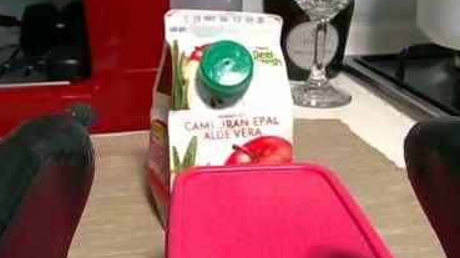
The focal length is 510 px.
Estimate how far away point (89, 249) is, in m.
0.245
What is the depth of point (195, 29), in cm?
26.1
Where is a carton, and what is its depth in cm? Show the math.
Location: (223, 107)
Endpoints: (151, 116), (292, 116)
Size in the image = 292 − 151 = 141 px
Real size ≈ 7.8 cm
Depth = focal length × real size / size in the image = 510 × 7.8 / 141 = 28.2 cm
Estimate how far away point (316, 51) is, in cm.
50.2
